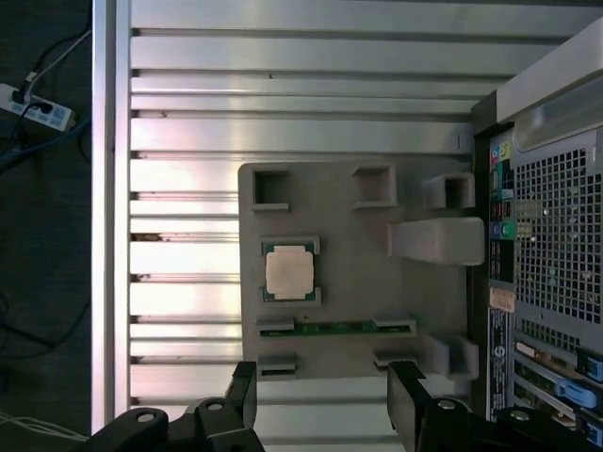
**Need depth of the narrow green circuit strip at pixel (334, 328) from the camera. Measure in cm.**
It's roughly 35cm from the lens.

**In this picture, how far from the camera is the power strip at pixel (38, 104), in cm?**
I'd estimate 114cm.

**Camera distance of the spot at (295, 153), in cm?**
36cm, roughly.

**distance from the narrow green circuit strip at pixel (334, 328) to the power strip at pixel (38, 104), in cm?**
About 125cm.

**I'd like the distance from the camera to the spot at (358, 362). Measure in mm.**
I'd estimate 358mm.

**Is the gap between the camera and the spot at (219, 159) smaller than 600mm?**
yes

